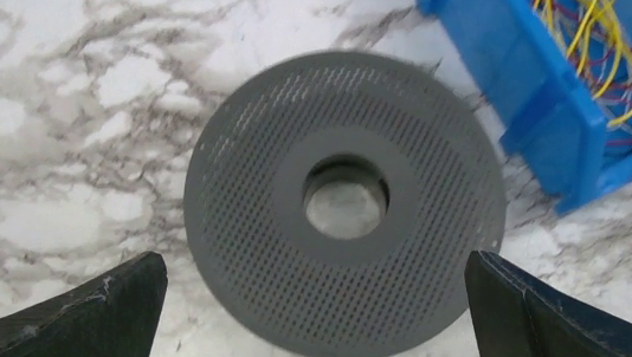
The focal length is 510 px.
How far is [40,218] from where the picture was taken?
1.268 ft

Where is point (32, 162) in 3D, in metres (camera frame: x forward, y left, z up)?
(0.399, 0.215, 0.012)

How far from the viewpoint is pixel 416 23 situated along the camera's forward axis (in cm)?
42.7

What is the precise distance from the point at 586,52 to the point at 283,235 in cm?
27.4

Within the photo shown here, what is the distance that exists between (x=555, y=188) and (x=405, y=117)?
128 millimetres

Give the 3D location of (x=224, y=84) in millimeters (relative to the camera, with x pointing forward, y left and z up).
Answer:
(415, 72, 74)

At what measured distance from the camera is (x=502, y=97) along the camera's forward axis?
0.378 metres

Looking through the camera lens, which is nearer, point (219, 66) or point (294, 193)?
point (294, 193)

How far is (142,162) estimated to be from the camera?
397mm

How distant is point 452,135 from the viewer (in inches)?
12.83

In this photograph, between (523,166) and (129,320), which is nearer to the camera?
(129,320)

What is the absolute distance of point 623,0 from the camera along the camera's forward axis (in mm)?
395

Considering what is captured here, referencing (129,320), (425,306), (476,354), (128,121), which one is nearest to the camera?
(129,320)

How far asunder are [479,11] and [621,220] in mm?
190

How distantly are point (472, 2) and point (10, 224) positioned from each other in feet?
1.220

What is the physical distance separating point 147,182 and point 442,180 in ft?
0.717

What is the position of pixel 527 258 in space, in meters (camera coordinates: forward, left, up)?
(0.368, -0.156, -0.059)

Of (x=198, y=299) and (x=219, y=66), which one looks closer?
(x=198, y=299)

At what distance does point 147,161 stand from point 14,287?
12.8cm

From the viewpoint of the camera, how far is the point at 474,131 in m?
0.326

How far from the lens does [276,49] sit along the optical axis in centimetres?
42.3

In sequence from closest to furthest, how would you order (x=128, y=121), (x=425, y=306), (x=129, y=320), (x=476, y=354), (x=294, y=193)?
(x=129, y=320) < (x=425, y=306) < (x=294, y=193) < (x=476, y=354) < (x=128, y=121)

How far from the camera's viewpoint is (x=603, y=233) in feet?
1.219
